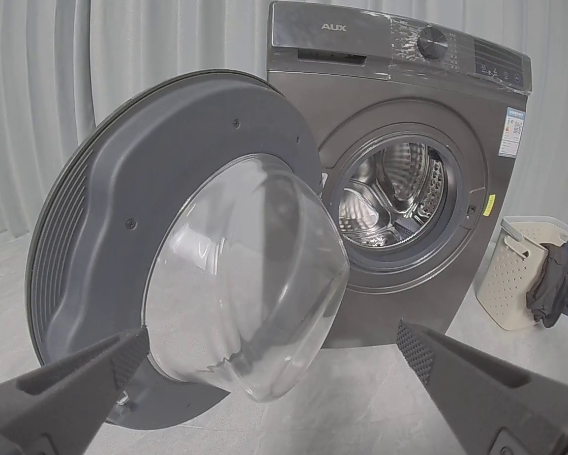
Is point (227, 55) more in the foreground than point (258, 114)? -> No
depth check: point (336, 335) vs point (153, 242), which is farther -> Point (336, 335)
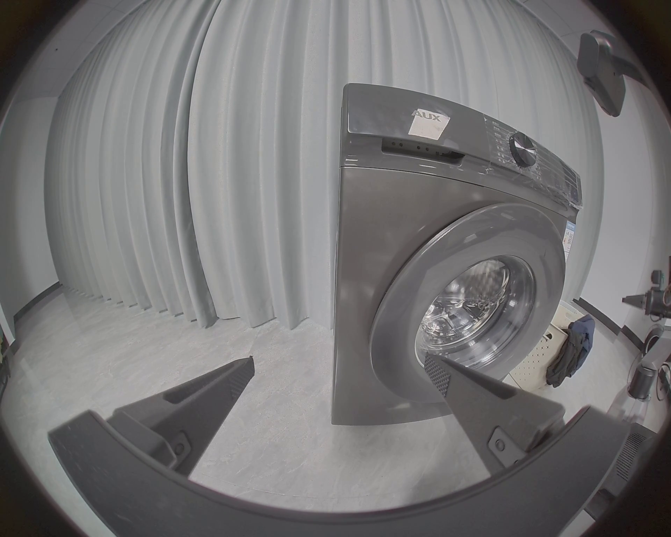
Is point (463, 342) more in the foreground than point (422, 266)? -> No
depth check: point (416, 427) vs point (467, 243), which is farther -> Point (416, 427)
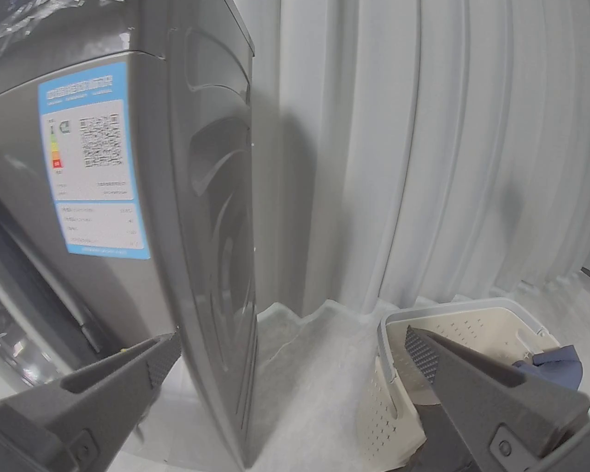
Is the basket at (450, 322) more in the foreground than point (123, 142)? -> No
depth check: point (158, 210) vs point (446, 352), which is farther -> Point (158, 210)
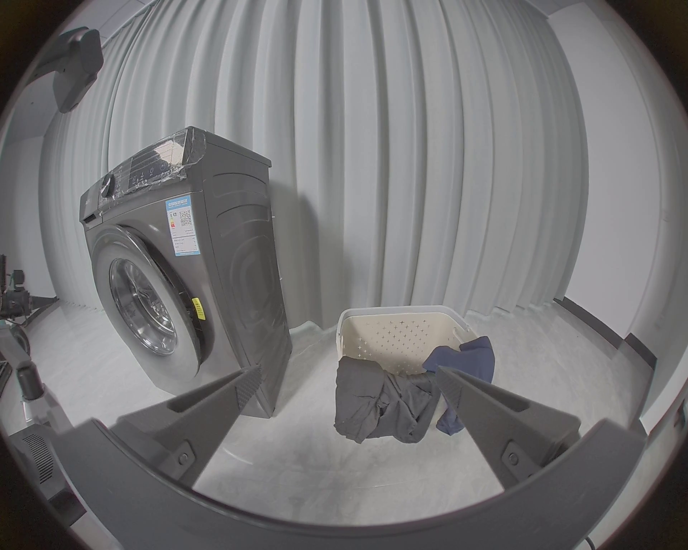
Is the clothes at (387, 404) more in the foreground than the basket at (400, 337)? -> Yes
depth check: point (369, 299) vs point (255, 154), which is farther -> Point (369, 299)
